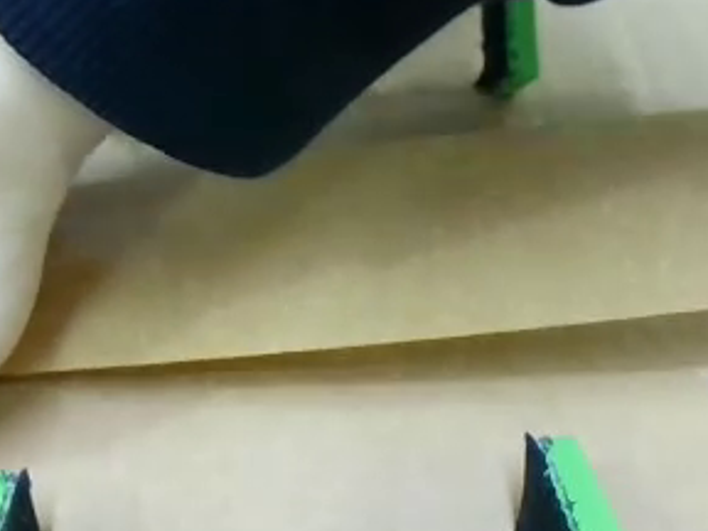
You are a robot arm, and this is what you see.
<question>In this picture, how far from the camera is the spot at pixel (301, 487)?</question>
<answer>16 centimetres</answer>
<question>How far does the spot at pixel (67, 8) sit from the spot at pixel (650, 126)?</question>
<answer>12 centimetres</answer>
<question>Measure the spot at pixel (433, 401) to the spot at pixel (352, 232), straight line.</question>
<answer>4 centimetres</answer>
<question>The spot at pixel (188, 215) — depth?</question>
<answer>19 centimetres</answer>
